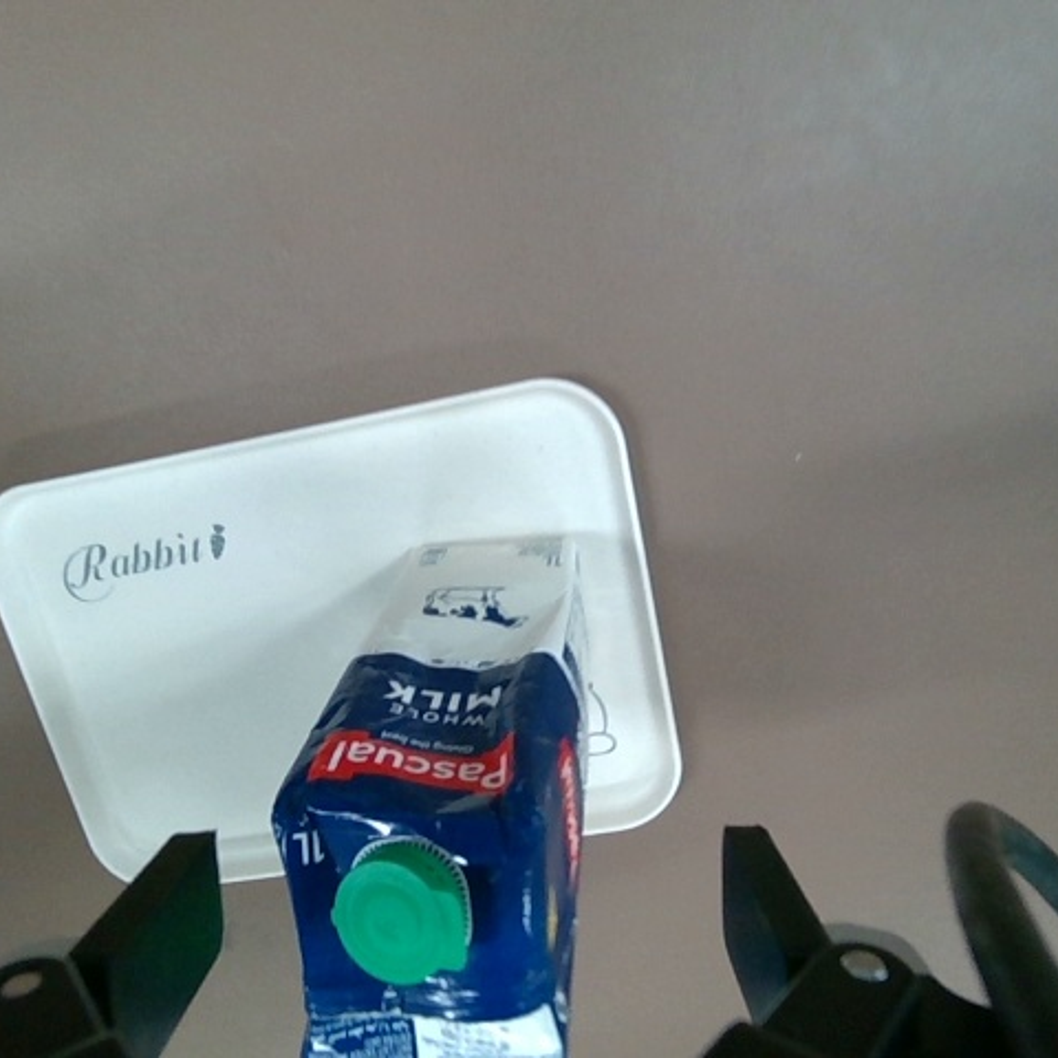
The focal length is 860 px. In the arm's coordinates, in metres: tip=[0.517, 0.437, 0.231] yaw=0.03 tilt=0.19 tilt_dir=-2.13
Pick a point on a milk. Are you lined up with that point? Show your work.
Milk: at (446, 770)
Going straight down, the gripper lands at: (548, 540)
Error right in the image: about -0.014 m
Error up in the image: about -0.015 m
Image right, in the arm's axes = (cos(yaw), sin(yaw)) = (cos(0.03), sin(0.03)) = (1.000, 0.030)
Image up, in the arm's axes = (-sin(yaw), cos(yaw)) = (-0.030, 1.000)
Move = error right * image right + error up * image up = -0.014 * (1.000, 0.030) + (-0.015) * (-0.030, 1.000) = (-0.014, -0.015) m
New position = tip + move = (0.517, 0.437) + (-0.014, -0.015) = (0.503, 0.422) m
Length of the move = sqrt((-0.014)^2 + (-0.015)^2) = 0.021 m
Lined up (within 0.02 m)? 0.021 >= 0.02, so no
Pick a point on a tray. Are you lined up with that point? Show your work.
Tray: at (217, 642)
Going straight down, the gripper lands at: (548, 540)
Error right in the image: about -0.158 m
Error up in the image: about -0.054 m
Image right, in the arm's axes = (cos(yaw), sin(yaw)) = (cos(0.03), sin(0.03)) = (1.000, 0.030)
Image up, in the arm's axes = (-sin(yaw), cos(yaw)) = (-0.030, 1.000)
Move = error right * image right + error up * image up = -0.158 * (1.000, 0.030) + (-0.054) * (-0.030, 1.000) = (-0.156, -0.059) m
New position = tip + move = (0.517, 0.437) + (-0.156, -0.059) = (0.361, 0.378) m
Length of the move = sqrt((-0.156)^2 + (-0.059)^2) = 0.167 m
Lined up (within 0.02 m)? 0.167 >= 0.02, so no
